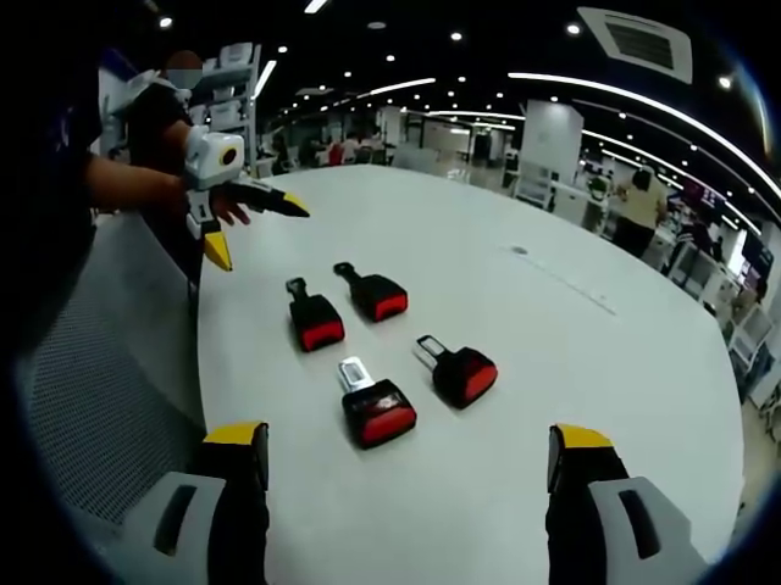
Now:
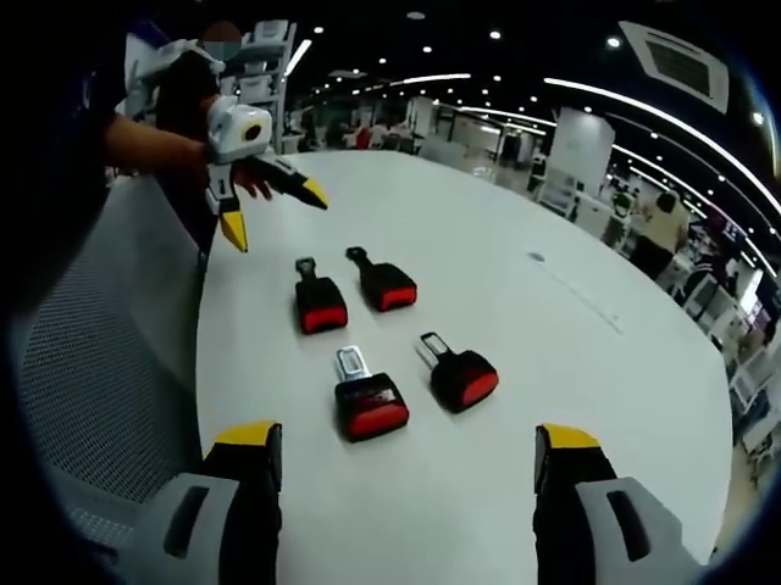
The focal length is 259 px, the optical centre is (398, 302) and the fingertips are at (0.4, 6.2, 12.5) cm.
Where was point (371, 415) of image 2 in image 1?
[380, 421]
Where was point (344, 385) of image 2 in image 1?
[350, 396]
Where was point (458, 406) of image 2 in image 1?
[462, 402]
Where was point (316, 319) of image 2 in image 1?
[314, 336]
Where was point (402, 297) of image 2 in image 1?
[393, 306]
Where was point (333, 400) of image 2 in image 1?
[341, 411]
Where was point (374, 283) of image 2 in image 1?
[364, 295]
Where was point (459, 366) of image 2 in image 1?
[458, 364]
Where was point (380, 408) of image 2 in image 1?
[388, 413]
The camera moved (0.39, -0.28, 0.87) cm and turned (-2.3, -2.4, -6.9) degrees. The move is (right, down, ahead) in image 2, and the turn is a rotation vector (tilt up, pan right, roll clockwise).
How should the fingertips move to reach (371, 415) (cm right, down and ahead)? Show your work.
In image 1: (380, 421)
Lens distortion: too large to triangulate
Depth by eye ~ 17.9 cm
Right of the camera ~ -2.0 cm
Down from the camera ~ 8.4 cm
From the fingertips = (right, down, depth) - fingertips = (-2.0, 8.4, 17.9) - (0.4, 6.2, 12.5) = (-2.4, 2.2, 5.4) cm
Would closing now pinch that exact spot? no
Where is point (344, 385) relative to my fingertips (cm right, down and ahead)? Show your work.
In image 1: (350, 396)
Lens distortion: small
With the camera's turn undone = (350, 396) rotated by (2.3, 2.4, 6.9) degrees = (352, 378)
Shift in x = 352 - 344 = 8 px, too small to triangulate
Depth by eye ~ 19.8 cm
Right of the camera ~ -4.3 cm
Down from the camera ~ 6.7 cm
From the fingertips = (right, down, depth) - fingertips = (-4.3, 6.7, 19.8) - (0.4, 6.2, 12.5) = (-4.7, 0.5, 7.3) cm
Would closing now pinch that exact spot? no
